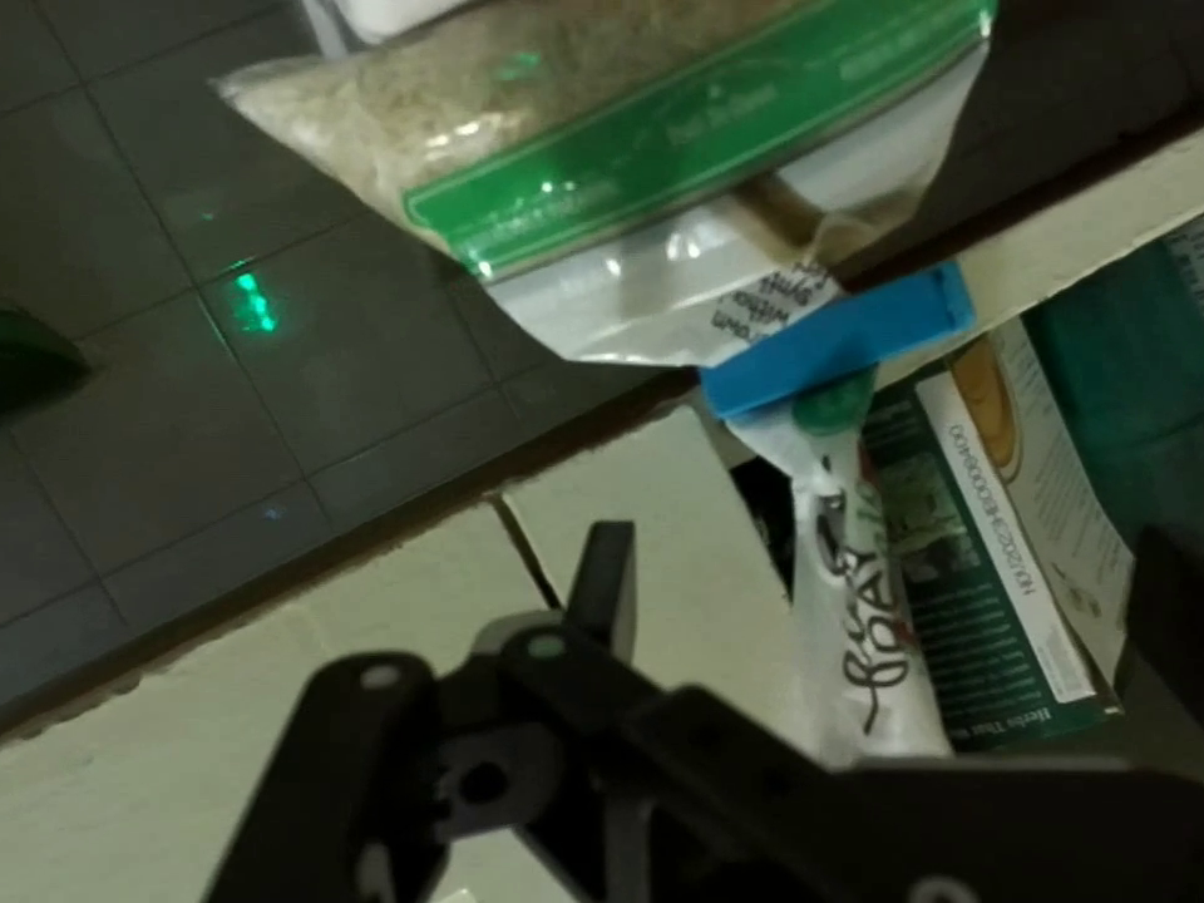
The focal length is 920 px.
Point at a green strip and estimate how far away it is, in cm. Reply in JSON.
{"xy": [781, 89], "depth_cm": 14.6}
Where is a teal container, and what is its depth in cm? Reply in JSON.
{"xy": [1183, 453], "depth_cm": 35.3}
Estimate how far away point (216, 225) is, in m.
0.462
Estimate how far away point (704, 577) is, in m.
0.205
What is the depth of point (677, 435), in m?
0.202
